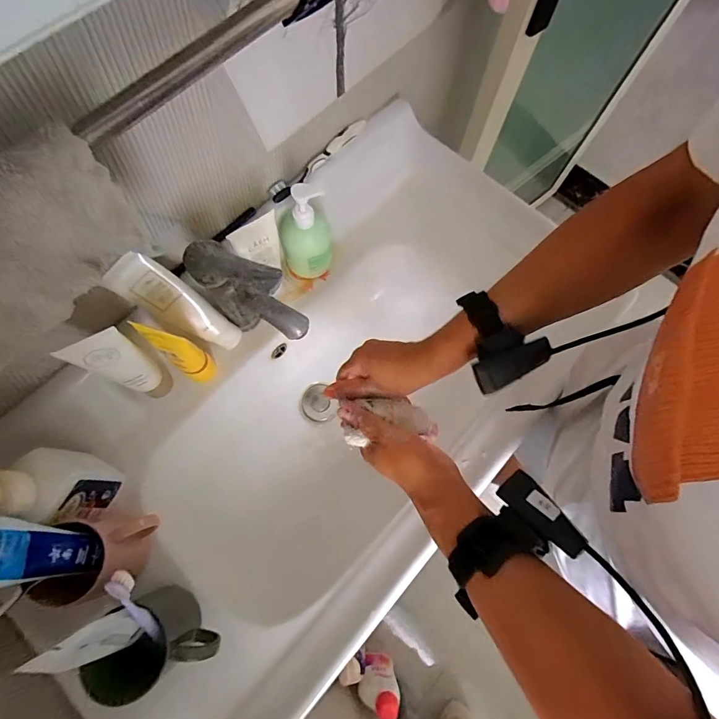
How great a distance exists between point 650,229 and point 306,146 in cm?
42.5

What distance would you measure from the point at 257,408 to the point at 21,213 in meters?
0.43

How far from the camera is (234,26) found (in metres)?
0.28

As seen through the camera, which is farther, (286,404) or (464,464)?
(286,404)

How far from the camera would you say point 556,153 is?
119.9cm

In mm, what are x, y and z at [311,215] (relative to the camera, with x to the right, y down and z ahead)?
(-60, -181, 507)

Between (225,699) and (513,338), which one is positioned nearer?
(513,338)

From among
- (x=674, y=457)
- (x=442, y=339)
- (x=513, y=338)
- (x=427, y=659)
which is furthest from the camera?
(x=427, y=659)

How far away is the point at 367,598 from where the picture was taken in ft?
1.49

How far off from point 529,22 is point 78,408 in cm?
79.7

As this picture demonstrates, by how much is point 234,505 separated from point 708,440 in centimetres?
53.0

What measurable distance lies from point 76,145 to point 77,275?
9.3cm

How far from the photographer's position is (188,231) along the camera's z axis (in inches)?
19.32

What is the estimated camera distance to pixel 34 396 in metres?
0.47

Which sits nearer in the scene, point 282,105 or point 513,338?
point 513,338

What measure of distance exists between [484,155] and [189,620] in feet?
2.79

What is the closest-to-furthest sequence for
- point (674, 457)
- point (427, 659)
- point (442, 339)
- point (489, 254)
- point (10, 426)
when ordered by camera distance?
point (674, 457)
point (442, 339)
point (10, 426)
point (489, 254)
point (427, 659)

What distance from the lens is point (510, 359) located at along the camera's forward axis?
1.203 feet

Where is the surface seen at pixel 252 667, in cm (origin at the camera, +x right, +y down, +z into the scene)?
(-12.0, 34.3, 45.1)

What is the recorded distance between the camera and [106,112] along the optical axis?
0.25 m

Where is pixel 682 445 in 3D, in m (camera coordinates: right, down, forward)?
(0.146, 0.039, 0.183)

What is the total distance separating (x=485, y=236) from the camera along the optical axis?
626 mm

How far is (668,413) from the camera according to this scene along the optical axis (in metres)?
0.20
